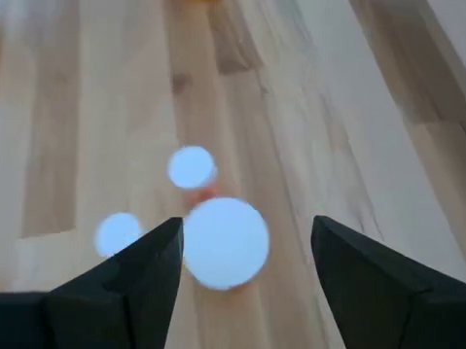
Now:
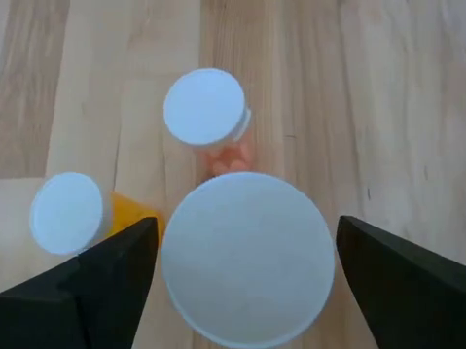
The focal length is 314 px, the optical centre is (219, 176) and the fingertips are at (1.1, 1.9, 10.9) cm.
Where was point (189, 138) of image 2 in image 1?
[186, 186]
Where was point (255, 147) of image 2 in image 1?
[221, 189]
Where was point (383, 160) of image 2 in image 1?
[303, 187]
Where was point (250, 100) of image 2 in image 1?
[215, 160]
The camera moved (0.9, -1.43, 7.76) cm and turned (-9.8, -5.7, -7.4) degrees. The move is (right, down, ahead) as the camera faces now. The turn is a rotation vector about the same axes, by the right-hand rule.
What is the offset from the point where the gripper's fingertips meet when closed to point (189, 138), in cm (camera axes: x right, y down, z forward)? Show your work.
Same point in image 1: (186, 186)
Lens distortion: small
Without the rotation = (186, 186) rotated by (9.8, 5.7, 7.4) degrees = (220, 130)
Parallax in x = 220 − 189 = 31 px
Pixels from centre = 220 − 219 = 1 px
Depth = (focal length × move right − pixels from centre × move ahead) / parallax = (314 × 0.9 − 1 × 7.76) / 31 = (282.6 − 7.76) / 31 = 274.84 / 31 = 8.9 cm
Right of the camera = (x − centre x) × depth / focal length = (189 − 219) × 8.9 / 314 = -0.9 cm
Down from the camera = (y − centre y) × depth / focal length = (138 − 176) × 8.9 / 314 = -1.1 cm
Offset = (right, down, depth) − fingertips = (-0.9, -1.1, 8.9) − (1.1, 1.9, 10.9) = (-2.0, -3.0, -2.0) cm
If I closed now, would that point be between the fingertips? no
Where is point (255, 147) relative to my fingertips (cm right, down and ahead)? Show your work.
Same point in image 1: (221, 189)
Lens distortion: small
Without the rotation = (221, 189) rotated by (9.8, 5.7, 7.4) degrees = (254, 137)
Parallax in y = 137 − 147 = -10 px
Pixels from centre = 137 − 176 = -39 px
Depth = (focal length × move down − pixels from centre × move ahead) / parallax = (314 × (-1.43) − (-39) × 7.76) / (-10) = (-449.02 − (-302.64)) / (-10) = -146.38 / (-10) = 14.6 cm
Right of the camera = (x − centre x) × depth / focal length = (255 − 219) × 14.6 / 314 = 1.7 cm
Down from the camera = (y − centre y) × depth / focal length = (147 − 176) × 14.6 / 314 = -1.3 cm
Offset = (right, down, depth) − fingertips = (1.7, -1.3, 14.6) − (1.1, 1.9, 10.9) = (0.6, -3.2, 3.7) cm
If I closed now, would that point be between the fingertips? no
